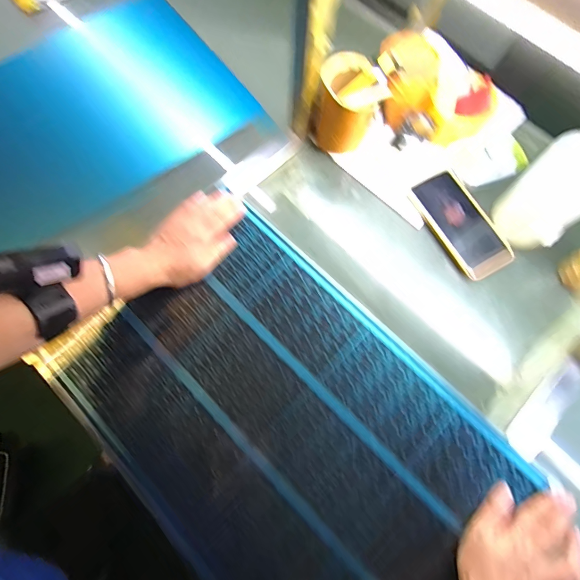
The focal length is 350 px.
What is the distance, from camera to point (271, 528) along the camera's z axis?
39.0 cm

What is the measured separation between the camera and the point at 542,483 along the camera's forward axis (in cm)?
40.7

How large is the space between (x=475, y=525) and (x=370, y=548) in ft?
0.39

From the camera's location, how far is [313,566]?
379 millimetres

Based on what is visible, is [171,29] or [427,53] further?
[171,29]

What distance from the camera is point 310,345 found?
449 millimetres

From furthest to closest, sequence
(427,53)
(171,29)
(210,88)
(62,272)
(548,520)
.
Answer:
(210,88) > (171,29) > (427,53) > (548,520) > (62,272)

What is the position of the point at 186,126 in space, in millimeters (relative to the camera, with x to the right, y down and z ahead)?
(-312, -493, 1054)

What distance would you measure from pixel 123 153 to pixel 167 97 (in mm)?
207

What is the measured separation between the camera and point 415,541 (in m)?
0.40

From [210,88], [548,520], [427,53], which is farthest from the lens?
[210,88]

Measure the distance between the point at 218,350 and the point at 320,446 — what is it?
172 millimetres

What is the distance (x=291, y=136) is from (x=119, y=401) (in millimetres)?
442

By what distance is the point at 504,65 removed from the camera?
51.15 inches

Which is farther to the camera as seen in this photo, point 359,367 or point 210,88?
point 210,88

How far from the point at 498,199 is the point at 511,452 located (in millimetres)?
330

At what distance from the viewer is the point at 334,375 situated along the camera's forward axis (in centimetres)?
43.9

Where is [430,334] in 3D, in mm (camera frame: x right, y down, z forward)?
(192, 60, 479)

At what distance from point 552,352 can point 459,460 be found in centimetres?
19.5

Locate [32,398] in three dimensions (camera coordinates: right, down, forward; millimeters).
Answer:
(-927, 389, 1256)

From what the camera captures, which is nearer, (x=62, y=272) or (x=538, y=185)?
(x=62, y=272)

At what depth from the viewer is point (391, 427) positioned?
1.384ft

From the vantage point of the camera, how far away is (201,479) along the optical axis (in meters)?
0.41
